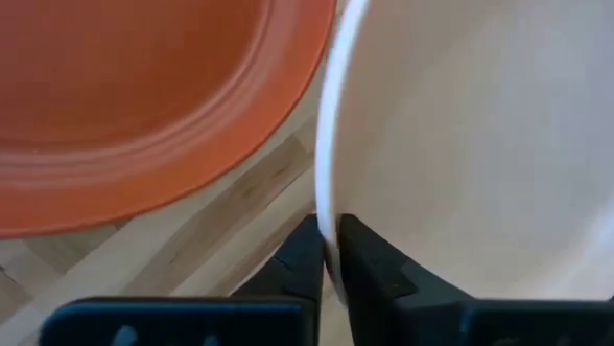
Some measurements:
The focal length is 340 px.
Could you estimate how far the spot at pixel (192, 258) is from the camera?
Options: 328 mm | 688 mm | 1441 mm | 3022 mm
328 mm
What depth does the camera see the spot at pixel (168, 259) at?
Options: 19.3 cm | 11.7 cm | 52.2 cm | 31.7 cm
31.7 cm
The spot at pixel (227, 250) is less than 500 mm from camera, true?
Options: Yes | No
Yes
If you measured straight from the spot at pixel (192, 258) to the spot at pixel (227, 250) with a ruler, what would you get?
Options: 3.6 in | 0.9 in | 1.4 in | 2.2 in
1.4 in
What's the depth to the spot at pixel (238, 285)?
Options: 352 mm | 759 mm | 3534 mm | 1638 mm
352 mm
